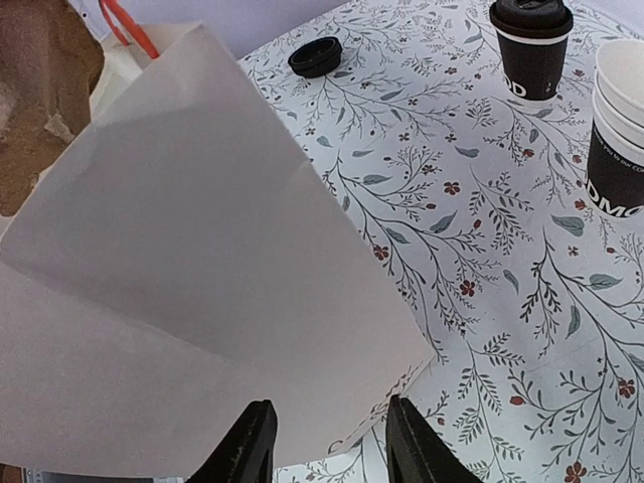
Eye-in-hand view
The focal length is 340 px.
Please tell me the depth of the spot at pixel x=546, y=99 as seen from the camera. Use a full sentence.
Seen from the camera, the spot at pixel x=546, y=99 lies at a depth of 30.5 cm.
which is deeper the spot at pixel x=398, y=219 or the spot at pixel x=487, y=411
Use a full sentence.
From the camera's viewpoint, the farther of the spot at pixel x=398, y=219 and the spot at pixel x=487, y=411 is the spot at pixel x=398, y=219.
How far back from the lens is the spot at pixel x=413, y=201? Use a full sentence.
In camera coordinates, the spot at pixel x=413, y=201 has a depth of 33.0 cm.
What's the 3D distance the spot at pixel x=487, y=411 to the spot at pixel x=201, y=154? Use a full sentence.
Measured in 3D, the distance from the spot at pixel x=487, y=411 to the spot at pixel x=201, y=154 is 25.3 cm.
How far back from the lens is the spot at pixel x=439, y=374? Use a full sentence.
The spot at pixel x=439, y=374 sits 24.5 cm from the camera.
The spot at pixel x=467, y=251 and the spot at pixel x=201, y=154: which of them is farther from the lens? Use a full sentence.
Of the spot at pixel x=467, y=251 and the spot at pixel x=201, y=154, the one sitting further away is the spot at pixel x=467, y=251.
I'd like to know the distance between the spot at pixel x=546, y=99 and the spot at pixel x=439, y=374. Use a full sentence.
From the spot at pixel x=546, y=99 to the spot at pixel x=439, y=374 it is 31.3 cm.
